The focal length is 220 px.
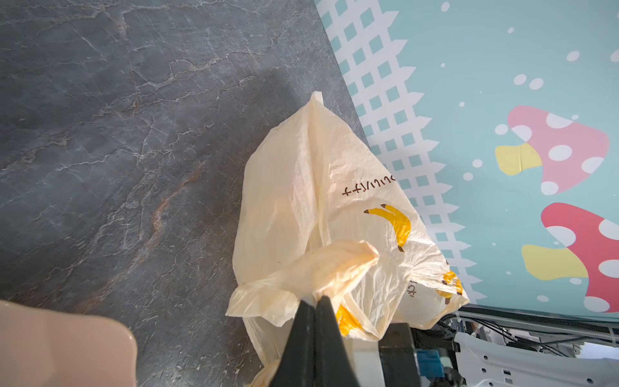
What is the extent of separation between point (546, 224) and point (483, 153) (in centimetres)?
21.1

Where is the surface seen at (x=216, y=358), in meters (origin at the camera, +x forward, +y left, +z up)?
(0.241, 0.108, -0.178)

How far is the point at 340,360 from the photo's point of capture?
0.061 m

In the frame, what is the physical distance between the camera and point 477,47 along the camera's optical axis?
0.442 meters

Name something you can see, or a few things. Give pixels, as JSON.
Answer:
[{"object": "bag", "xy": [321, 207]}]

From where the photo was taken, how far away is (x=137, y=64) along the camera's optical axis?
0.775ft

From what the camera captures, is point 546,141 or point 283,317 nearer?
point 283,317

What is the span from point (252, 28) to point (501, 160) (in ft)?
1.921

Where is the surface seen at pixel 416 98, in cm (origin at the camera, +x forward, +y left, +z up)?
(53.9, -25.7, 20.8)

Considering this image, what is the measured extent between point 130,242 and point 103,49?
7.17 inches

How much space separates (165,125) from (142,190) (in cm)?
7.4

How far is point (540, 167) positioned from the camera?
46.5 centimetres

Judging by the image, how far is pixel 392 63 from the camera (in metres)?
0.536

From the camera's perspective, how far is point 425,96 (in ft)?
1.730

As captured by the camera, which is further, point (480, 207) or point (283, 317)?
point (480, 207)

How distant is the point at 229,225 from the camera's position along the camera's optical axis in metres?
0.279

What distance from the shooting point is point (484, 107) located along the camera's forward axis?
475mm

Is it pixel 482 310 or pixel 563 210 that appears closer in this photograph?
pixel 563 210
